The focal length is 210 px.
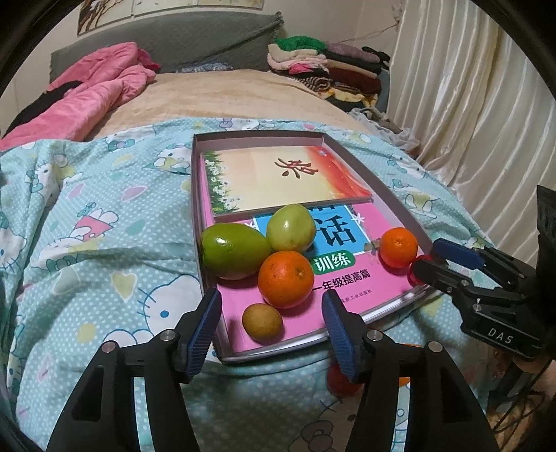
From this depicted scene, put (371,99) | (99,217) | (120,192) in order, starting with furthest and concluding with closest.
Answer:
(371,99), (120,192), (99,217)

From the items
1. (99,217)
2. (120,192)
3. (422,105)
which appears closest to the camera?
(99,217)

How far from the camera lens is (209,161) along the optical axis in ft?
0.86

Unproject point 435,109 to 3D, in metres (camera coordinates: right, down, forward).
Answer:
(1.105, -0.879, 0.951)

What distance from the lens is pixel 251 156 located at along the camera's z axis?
280mm

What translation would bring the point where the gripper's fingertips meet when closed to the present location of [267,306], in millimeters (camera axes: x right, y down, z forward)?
(-4, 8, 1)

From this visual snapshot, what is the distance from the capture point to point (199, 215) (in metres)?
0.19

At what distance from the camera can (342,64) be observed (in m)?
1.18

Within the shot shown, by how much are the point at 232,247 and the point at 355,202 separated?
17.7 cm

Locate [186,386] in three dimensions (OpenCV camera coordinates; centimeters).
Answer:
(-5.4, 9.2, 10.2)

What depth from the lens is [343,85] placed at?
4.145 ft

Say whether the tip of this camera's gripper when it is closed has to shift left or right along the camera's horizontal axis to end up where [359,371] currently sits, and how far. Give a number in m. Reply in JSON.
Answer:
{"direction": "right", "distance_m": 0.029}

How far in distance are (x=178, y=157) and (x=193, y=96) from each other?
0.45 m

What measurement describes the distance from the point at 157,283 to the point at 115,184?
0.16 meters

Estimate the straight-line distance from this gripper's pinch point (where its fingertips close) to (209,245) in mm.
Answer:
54

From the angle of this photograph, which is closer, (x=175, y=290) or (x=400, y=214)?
(x=175, y=290)

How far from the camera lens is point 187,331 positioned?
76 millimetres

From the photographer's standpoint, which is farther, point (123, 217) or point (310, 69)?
point (310, 69)

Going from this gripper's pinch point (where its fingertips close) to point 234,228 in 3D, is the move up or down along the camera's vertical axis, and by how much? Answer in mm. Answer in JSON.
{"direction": "up", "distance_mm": 42}

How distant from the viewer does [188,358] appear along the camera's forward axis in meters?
0.07

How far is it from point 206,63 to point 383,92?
1.46 metres

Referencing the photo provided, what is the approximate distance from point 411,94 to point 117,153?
186.4 centimetres

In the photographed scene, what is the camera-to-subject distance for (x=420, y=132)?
1168mm

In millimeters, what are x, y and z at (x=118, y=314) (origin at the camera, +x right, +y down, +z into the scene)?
(-124, 61, 130)

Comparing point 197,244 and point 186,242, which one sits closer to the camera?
point 197,244

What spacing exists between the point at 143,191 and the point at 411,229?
31.0cm

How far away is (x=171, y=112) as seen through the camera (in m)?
0.42
